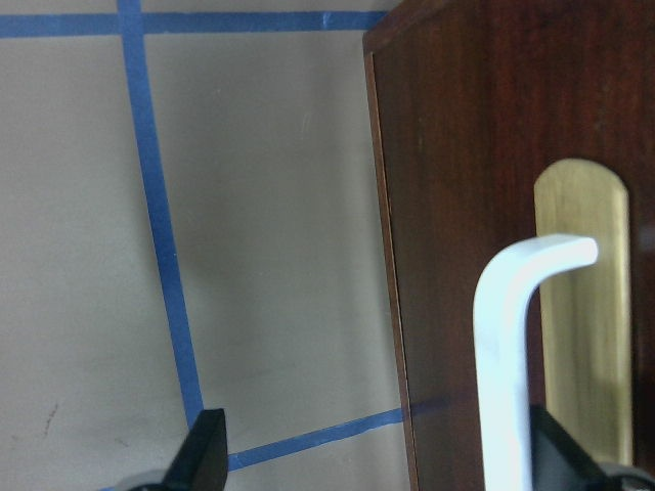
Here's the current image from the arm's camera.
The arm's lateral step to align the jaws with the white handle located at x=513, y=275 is 4 cm right.
